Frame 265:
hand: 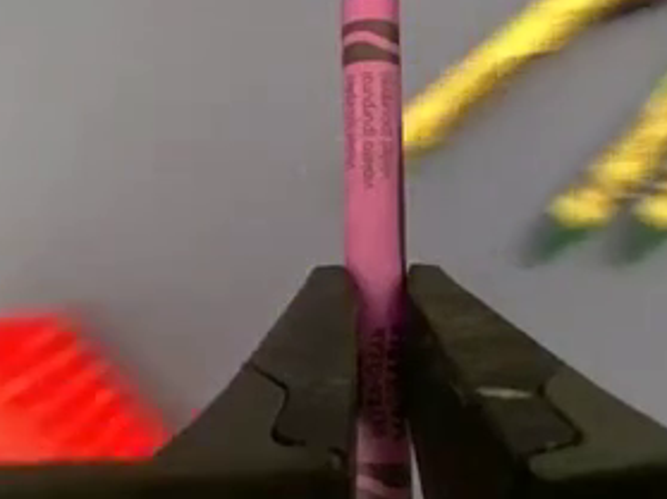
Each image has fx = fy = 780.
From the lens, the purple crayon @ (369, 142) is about 103 mm away.
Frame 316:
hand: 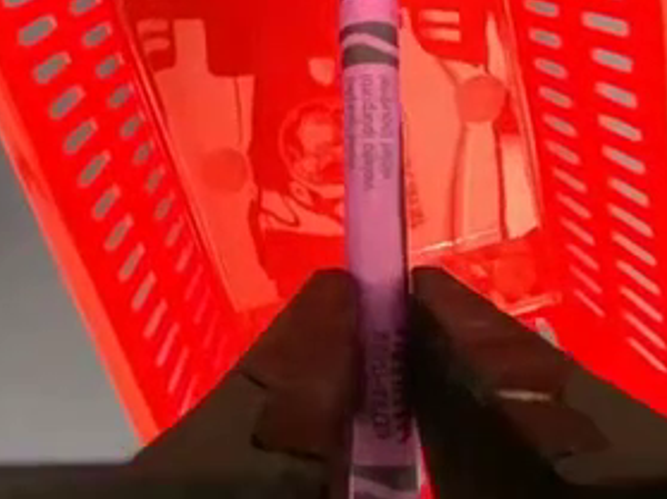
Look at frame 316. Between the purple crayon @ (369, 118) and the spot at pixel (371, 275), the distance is 20 mm.
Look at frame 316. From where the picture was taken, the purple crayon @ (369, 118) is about 98 mm away.
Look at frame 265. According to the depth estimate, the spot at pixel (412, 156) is 181 mm from the camera.
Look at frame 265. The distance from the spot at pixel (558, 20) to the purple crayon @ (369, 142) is 87 mm.
